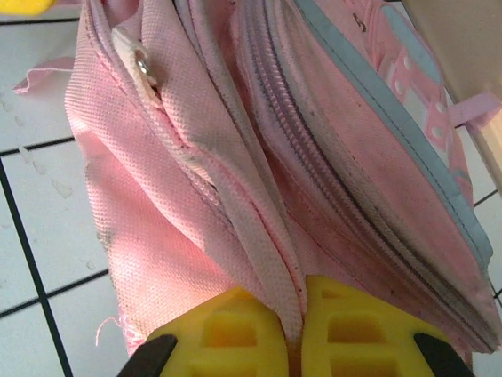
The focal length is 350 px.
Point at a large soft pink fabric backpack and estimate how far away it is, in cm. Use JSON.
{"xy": [258, 106], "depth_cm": 9.1}
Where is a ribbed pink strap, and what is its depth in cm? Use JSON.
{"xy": [476, 110], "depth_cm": 48.2}
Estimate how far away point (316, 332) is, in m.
0.064
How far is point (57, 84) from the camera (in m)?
0.263
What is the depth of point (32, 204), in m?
0.233
